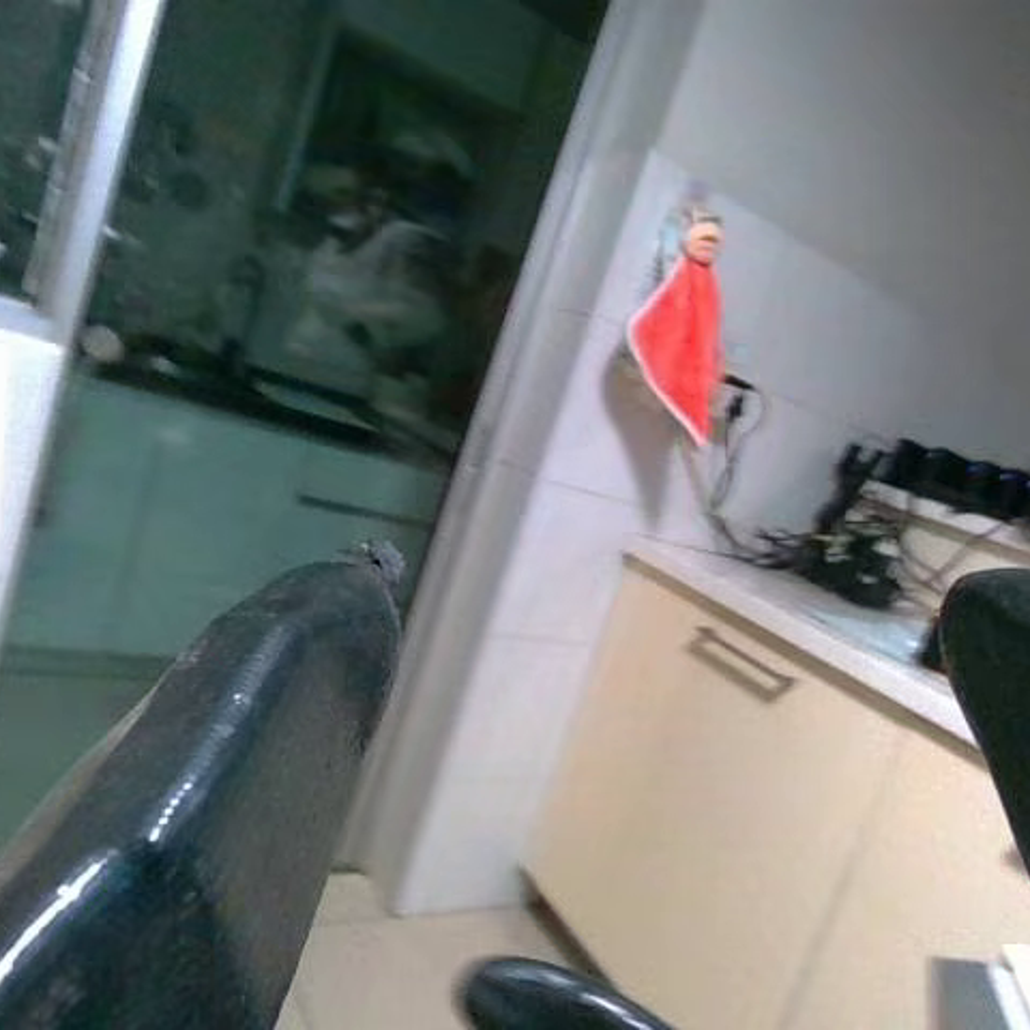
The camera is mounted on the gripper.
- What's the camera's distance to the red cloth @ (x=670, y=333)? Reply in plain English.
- Measured from the camera, the red cloth @ (x=670, y=333) is 114.1 cm away.
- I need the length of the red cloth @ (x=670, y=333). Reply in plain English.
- Tip to tip, the red cloth @ (x=670, y=333) measures about 19.2 cm.
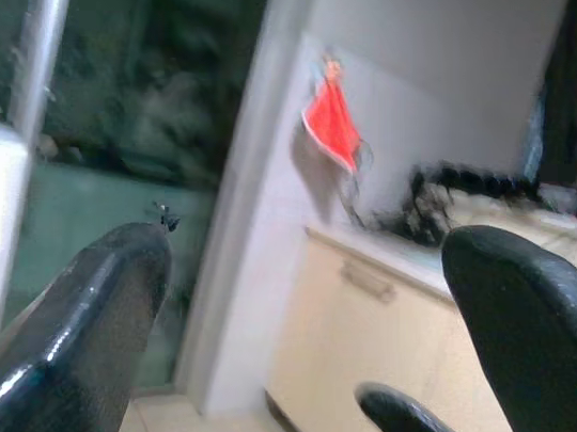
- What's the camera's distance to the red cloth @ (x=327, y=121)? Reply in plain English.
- Measured from the camera, the red cloth @ (x=327, y=121) is 116.9 cm away.
